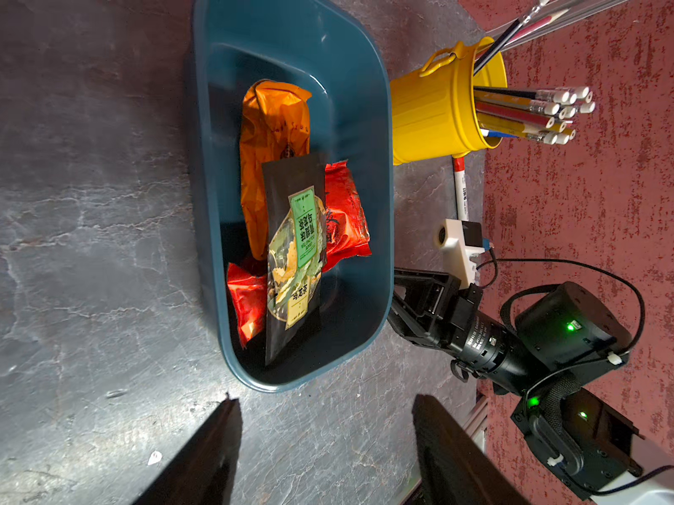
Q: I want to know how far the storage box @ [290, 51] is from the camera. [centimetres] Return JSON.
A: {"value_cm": 23.1}
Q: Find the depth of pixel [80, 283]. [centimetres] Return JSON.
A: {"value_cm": 16.1}
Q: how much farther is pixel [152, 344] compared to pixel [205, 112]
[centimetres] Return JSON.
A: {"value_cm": 4.9}
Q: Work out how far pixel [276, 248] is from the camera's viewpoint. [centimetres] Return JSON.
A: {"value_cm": 18.1}
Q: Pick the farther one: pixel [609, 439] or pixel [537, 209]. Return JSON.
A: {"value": "pixel [537, 209]"}
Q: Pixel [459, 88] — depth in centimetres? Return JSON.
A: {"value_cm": 25.5}
